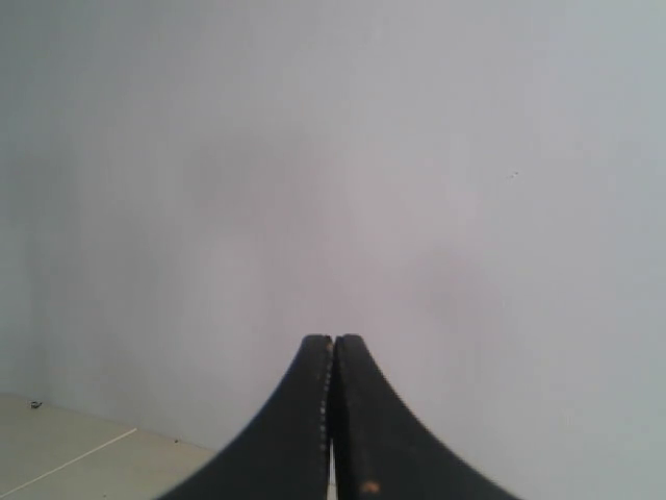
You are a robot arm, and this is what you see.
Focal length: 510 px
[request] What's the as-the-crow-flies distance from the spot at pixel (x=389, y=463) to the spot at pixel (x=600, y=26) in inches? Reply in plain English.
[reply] It's about 25.8 inches.
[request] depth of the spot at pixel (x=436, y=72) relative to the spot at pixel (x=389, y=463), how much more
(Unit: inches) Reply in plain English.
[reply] That's about 24.1 inches.
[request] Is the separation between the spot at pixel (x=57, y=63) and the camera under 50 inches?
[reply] Yes.
